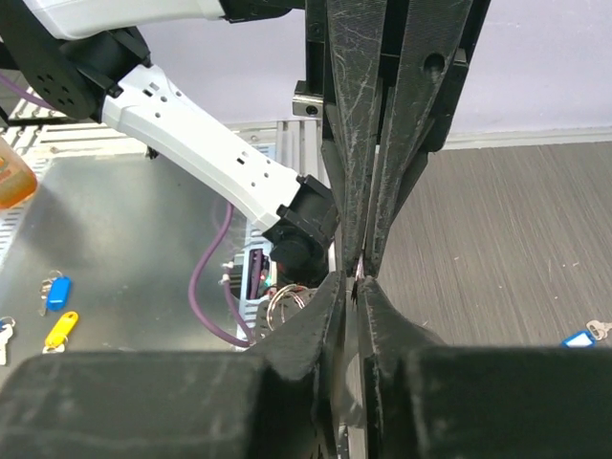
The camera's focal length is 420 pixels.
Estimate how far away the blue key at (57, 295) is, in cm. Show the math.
True size ≈ 4.6 cm
Edges: (52, 311), (64, 276)
Apparent size = √((64 − 52)² + (311 − 276)²) = 37 px
Distance from the camera = focal length × true size ÷ apparent size = 420 × 4.6 ÷ 37 = 52.2 cm
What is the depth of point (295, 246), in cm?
44.3
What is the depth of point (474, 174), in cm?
67.4
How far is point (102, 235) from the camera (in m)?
0.598
